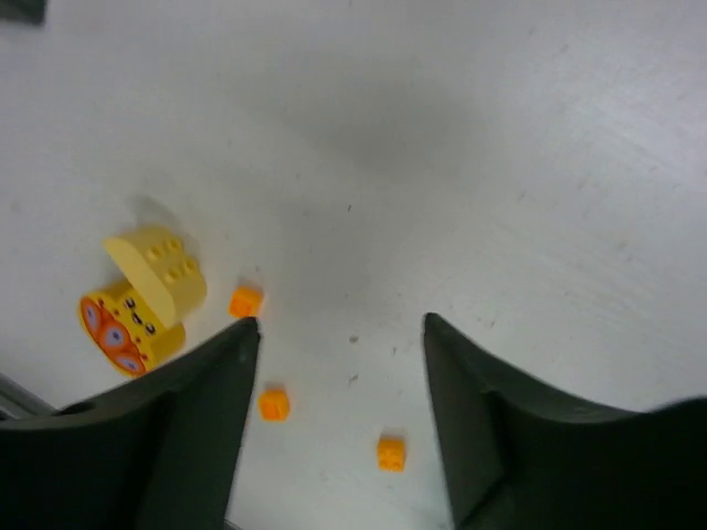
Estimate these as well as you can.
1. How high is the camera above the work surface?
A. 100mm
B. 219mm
B
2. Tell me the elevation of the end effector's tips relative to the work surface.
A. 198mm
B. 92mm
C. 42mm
B
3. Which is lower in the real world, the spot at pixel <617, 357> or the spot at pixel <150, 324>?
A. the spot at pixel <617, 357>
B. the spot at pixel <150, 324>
A
